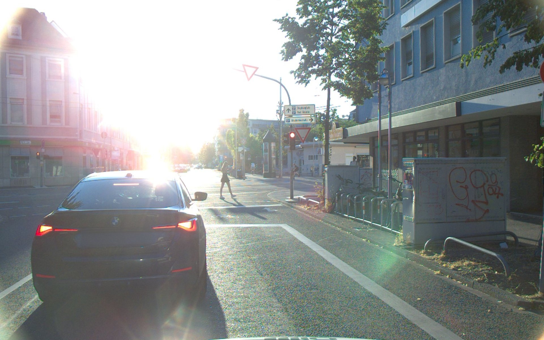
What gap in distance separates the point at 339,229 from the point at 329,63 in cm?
675

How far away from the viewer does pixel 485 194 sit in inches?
358

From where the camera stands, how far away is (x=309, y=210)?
1583 centimetres

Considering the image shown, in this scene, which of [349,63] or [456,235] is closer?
[456,235]

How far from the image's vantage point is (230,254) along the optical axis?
8004 millimetres

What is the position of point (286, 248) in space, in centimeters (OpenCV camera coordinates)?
(18, 148, 872)

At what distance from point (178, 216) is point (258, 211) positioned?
11.5 meters

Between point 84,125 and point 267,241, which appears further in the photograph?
point 84,125

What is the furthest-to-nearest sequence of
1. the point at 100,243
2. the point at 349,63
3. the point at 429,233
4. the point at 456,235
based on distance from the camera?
the point at 349,63
the point at 429,233
the point at 456,235
the point at 100,243

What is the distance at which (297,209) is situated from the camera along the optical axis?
56.5 ft

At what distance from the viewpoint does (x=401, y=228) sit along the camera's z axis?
10960 mm

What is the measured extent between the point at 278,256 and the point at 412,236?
281 cm

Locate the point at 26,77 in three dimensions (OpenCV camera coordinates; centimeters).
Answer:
(-2099, -718, 3848)

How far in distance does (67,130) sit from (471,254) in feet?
129

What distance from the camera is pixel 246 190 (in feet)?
95.8

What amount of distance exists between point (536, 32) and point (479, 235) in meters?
3.94

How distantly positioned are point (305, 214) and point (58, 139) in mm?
31726

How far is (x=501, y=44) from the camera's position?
273 inches

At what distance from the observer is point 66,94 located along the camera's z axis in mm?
40105

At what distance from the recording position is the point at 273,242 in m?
9.55

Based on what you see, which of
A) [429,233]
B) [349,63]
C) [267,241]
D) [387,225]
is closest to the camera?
[429,233]

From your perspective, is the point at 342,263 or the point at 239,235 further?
the point at 239,235

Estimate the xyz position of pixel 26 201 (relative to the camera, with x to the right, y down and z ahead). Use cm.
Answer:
(-1212, 159, 2217)
